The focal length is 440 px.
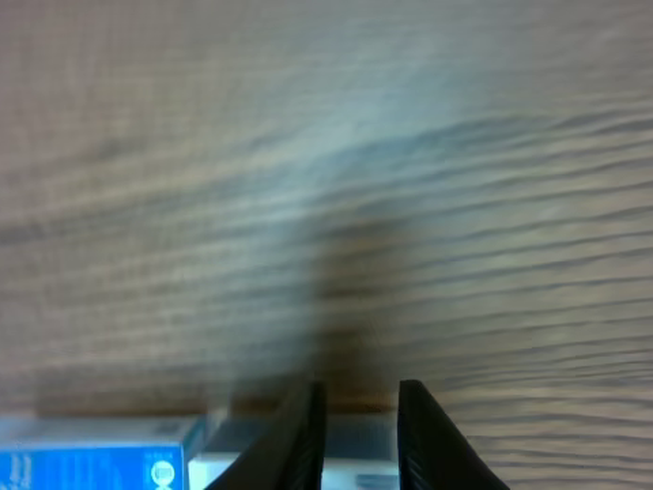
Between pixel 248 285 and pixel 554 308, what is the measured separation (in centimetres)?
13.7

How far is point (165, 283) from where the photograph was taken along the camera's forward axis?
20.3 centimetres

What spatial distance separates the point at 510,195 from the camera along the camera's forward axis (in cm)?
18.8

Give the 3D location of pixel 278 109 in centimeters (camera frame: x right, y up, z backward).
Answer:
(-2.1, 5.9, -19.3)

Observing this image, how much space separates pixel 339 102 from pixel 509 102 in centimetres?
7.3

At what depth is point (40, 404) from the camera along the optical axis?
0.211 metres

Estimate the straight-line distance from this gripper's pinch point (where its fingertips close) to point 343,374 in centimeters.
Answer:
10.8

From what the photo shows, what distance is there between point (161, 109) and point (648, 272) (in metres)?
0.226

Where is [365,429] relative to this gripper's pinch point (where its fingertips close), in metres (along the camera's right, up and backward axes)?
(0.012, -0.049, -0.105)

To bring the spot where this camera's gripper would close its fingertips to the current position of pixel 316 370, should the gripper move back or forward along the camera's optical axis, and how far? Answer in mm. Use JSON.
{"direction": "forward", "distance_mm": 106}

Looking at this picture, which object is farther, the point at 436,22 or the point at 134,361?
the point at 134,361

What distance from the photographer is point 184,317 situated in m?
0.203

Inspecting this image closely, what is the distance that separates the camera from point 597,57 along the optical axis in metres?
0.180

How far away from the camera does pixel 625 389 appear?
0.190 metres

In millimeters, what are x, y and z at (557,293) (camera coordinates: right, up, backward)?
(102, -21, -189)

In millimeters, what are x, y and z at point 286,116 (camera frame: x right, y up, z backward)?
(-17, 56, -193)

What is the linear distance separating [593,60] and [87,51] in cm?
22.0

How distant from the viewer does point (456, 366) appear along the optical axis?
19.5 cm

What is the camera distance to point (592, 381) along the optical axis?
0.626ft

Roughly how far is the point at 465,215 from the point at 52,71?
0.631 ft

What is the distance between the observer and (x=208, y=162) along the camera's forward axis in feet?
0.647

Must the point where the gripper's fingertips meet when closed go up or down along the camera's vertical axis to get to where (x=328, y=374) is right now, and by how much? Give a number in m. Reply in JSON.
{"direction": "down", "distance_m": 0.024}

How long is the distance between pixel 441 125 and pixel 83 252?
0.169 m
